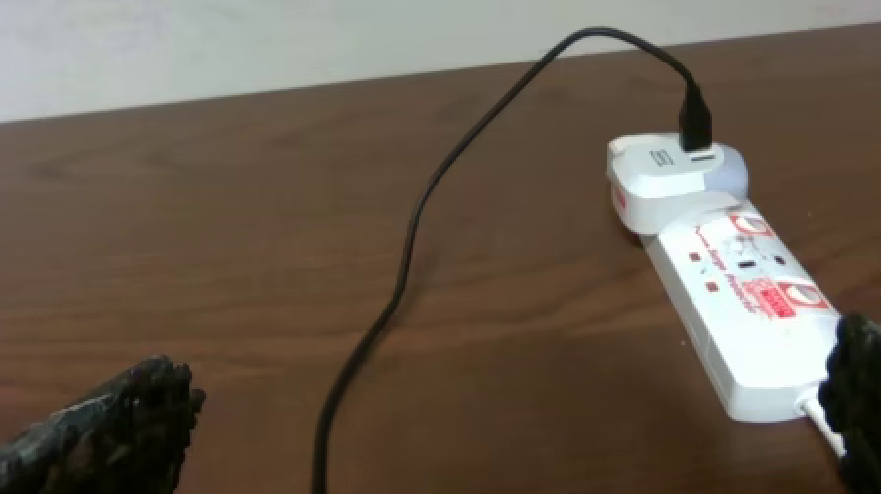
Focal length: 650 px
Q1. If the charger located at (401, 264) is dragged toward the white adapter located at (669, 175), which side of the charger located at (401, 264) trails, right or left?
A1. left

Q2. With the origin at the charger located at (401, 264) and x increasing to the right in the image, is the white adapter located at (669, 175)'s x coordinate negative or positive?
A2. positive

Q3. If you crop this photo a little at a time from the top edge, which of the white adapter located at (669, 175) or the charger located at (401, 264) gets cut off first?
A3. the white adapter

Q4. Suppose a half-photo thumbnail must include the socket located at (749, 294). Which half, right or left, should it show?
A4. right

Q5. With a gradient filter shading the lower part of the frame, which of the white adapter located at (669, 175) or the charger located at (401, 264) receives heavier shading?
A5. the charger

